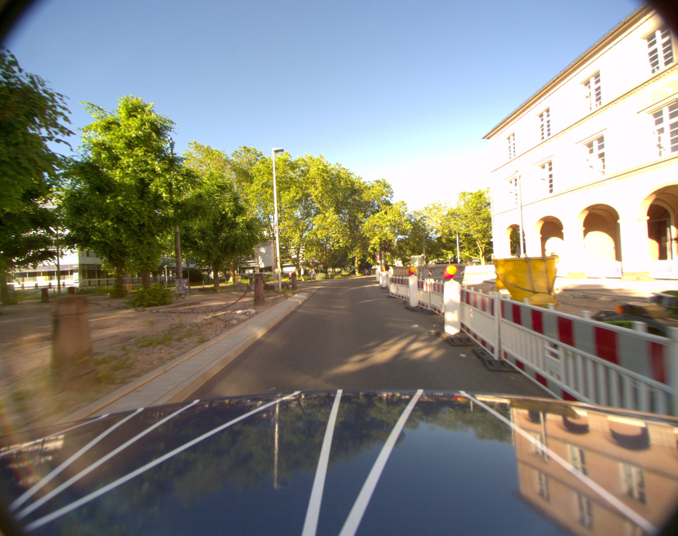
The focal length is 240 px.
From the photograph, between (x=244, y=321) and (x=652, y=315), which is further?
(x=244, y=321)

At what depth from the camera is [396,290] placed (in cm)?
1101

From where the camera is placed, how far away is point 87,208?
375 inches

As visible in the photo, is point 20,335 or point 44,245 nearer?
point 20,335

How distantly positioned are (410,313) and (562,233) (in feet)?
66.5

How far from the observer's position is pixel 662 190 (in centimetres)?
1164

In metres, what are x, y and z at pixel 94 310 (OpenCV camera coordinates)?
(-12.38, 2.00, 11.97)

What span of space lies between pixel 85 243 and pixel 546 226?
117 feet

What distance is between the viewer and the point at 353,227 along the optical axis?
43607 mm

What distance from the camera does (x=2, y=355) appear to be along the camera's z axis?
16.4ft

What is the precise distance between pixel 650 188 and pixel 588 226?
21.1 ft

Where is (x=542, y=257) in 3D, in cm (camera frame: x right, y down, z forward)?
(1591, -103, 1877)

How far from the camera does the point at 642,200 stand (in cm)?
1228

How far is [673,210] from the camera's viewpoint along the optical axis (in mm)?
13372

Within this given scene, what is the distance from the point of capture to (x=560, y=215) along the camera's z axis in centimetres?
1653

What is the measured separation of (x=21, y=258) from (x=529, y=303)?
2876cm

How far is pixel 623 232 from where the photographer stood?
13150 millimetres

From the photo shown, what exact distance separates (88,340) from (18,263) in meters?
20.4

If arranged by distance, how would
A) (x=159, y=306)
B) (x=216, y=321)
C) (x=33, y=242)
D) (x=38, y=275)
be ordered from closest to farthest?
(x=216, y=321) → (x=159, y=306) → (x=33, y=242) → (x=38, y=275)

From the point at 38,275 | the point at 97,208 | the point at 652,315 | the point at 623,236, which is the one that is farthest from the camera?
the point at 38,275

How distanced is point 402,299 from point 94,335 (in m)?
10.0

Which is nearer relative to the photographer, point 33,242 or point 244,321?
point 244,321

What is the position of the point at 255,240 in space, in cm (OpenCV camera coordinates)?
(-638, -225, 1797)
